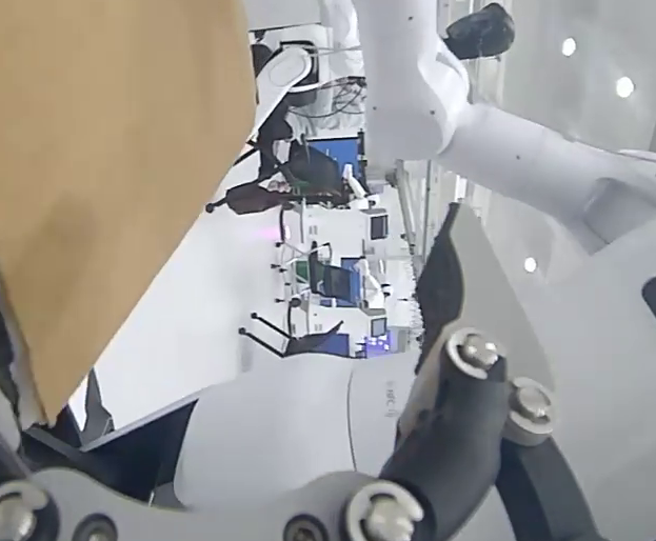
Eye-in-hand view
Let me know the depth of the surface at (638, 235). 19.6 inches or so.
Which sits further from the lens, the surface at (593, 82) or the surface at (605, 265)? The surface at (593, 82) is the more distant one.
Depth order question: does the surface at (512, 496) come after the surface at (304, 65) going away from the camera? No.
